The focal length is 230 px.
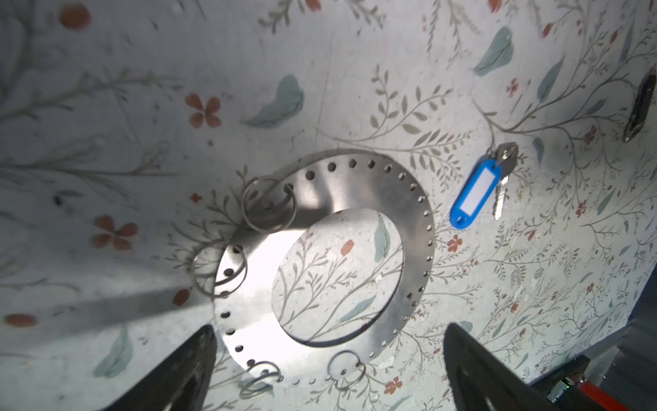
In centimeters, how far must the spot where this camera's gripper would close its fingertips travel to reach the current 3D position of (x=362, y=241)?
5.5

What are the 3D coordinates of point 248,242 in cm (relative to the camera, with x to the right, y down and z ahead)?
(-3.7, 1.6, 10.7)

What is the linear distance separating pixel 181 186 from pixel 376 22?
0.105m

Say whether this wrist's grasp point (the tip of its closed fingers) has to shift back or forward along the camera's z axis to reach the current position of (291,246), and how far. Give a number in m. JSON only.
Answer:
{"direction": "forward", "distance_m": 0.023}

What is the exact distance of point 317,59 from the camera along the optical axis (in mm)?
96

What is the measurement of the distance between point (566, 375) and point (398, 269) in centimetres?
44.6

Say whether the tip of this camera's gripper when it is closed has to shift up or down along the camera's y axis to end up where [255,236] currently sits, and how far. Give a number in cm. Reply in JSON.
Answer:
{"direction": "up", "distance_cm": 3.7}

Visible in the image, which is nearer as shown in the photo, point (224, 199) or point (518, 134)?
point (224, 199)

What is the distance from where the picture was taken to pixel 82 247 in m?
0.084

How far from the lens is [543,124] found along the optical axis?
17.0 centimetres

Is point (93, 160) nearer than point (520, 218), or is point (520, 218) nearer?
point (93, 160)

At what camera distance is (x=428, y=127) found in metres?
0.130

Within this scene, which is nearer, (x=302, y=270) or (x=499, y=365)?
(x=499, y=365)

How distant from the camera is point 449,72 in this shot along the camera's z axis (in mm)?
124

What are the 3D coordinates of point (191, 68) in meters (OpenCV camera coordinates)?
(-0.049, -0.045, 0.081)

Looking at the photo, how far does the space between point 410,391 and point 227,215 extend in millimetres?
219

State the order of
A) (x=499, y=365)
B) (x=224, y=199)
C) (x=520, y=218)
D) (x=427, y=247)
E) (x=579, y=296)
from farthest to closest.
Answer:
(x=579, y=296) → (x=520, y=218) → (x=427, y=247) → (x=224, y=199) → (x=499, y=365)

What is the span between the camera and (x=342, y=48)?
0.326 ft

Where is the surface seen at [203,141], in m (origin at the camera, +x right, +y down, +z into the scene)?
(-0.049, -0.023, 0.089)

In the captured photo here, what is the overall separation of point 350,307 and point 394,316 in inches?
1.57

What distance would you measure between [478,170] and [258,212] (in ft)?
0.464

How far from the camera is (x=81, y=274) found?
0.283 feet

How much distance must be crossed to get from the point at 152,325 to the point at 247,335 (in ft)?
0.141

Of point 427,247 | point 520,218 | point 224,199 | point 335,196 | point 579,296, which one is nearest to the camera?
point 224,199

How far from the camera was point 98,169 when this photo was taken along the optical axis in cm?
7.9

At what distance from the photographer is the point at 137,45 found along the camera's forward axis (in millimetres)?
74

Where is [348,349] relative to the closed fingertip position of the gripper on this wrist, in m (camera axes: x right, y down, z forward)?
(0.014, 0.039, 0.060)
